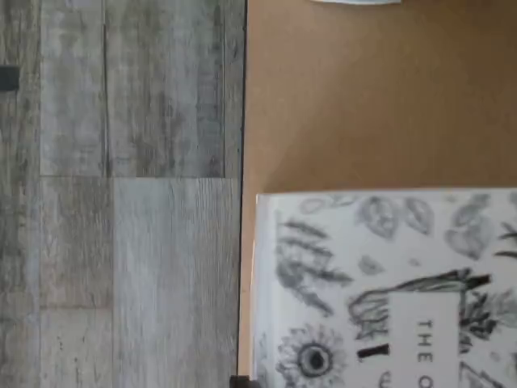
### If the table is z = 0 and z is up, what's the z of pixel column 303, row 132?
0.0 cm

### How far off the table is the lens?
28.6 cm

